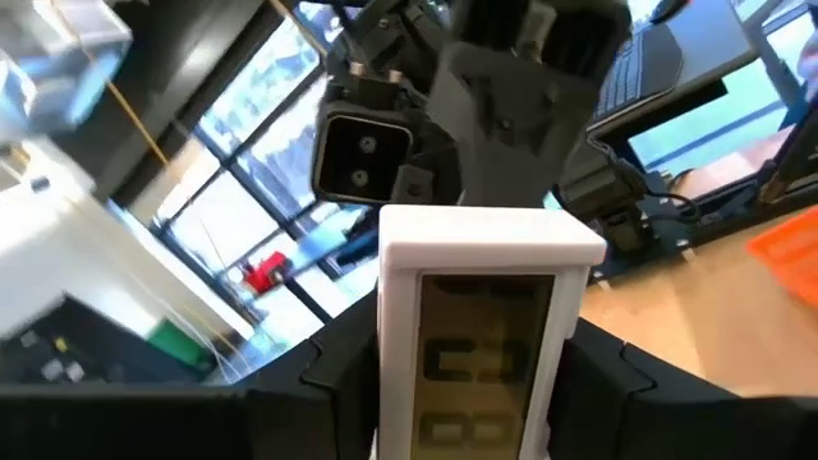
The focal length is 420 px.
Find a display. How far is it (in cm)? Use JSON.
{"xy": [483, 311], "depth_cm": 7.0}
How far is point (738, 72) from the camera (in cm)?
69.1
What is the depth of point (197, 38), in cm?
321.1
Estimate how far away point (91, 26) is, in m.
2.870
